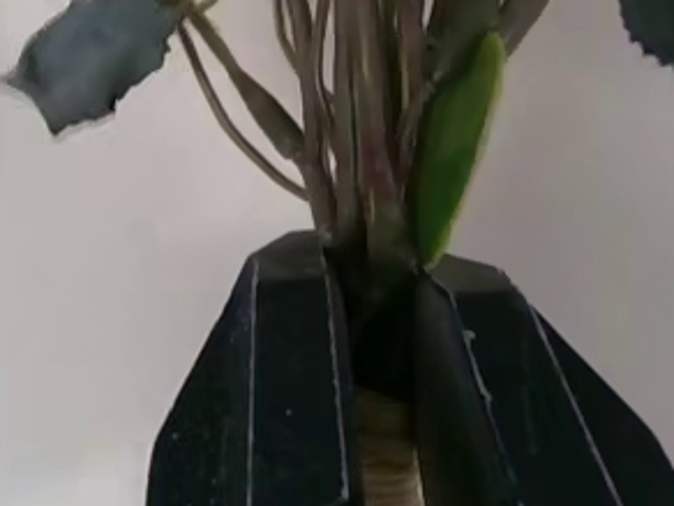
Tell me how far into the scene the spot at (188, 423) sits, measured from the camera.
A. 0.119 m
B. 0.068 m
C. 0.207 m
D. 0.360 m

B. 0.068 m

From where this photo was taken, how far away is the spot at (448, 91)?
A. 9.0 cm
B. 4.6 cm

A. 9.0 cm

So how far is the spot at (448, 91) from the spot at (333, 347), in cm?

3.1 cm

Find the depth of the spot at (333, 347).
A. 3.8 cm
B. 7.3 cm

B. 7.3 cm

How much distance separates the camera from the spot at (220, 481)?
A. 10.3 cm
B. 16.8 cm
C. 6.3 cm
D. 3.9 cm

C. 6.3 cm

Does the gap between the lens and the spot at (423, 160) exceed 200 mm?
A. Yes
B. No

B. No

